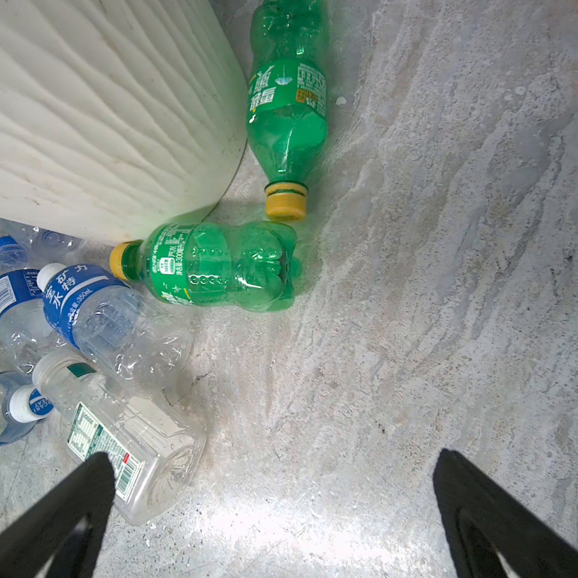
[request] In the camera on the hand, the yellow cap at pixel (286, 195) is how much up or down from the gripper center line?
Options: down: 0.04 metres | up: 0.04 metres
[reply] up: 0.04 metres
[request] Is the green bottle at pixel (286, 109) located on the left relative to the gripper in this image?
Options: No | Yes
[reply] No
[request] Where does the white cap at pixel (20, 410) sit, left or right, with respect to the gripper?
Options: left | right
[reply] left
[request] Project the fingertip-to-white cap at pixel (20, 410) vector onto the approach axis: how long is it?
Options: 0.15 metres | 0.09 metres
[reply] 0.15 metres
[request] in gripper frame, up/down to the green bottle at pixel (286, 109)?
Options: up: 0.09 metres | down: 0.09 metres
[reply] up: 0.09 metres
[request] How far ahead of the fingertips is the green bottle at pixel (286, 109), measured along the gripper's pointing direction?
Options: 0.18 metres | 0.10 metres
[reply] 0.18 metres
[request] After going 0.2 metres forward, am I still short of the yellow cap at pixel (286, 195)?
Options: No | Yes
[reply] No
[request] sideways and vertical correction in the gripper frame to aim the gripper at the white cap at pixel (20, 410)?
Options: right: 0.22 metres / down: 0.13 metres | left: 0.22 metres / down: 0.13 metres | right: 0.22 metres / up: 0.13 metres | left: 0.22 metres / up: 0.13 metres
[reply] left: 0.22 metres / down: 0.13 metres
